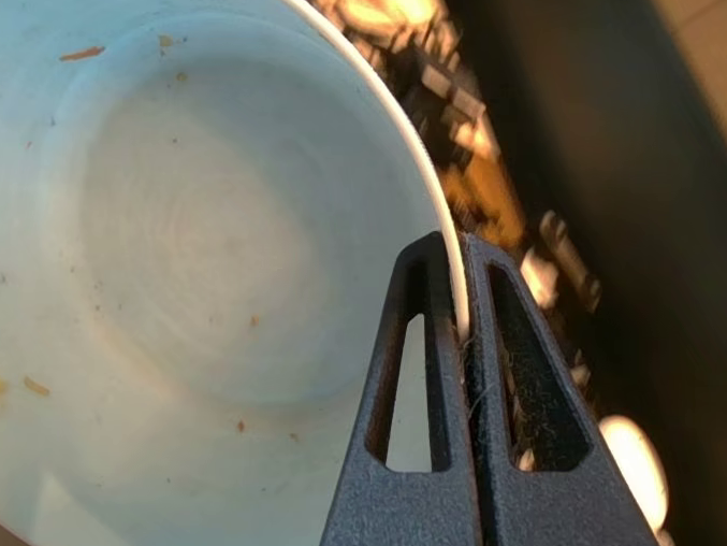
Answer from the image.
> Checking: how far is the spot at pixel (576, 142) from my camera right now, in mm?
784
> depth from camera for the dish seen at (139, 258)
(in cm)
18.7
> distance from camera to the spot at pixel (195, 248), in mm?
184
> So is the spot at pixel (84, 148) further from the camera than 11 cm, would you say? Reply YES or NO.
YES
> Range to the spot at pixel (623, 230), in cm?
73.2
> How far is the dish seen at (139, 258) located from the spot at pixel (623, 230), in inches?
25.3
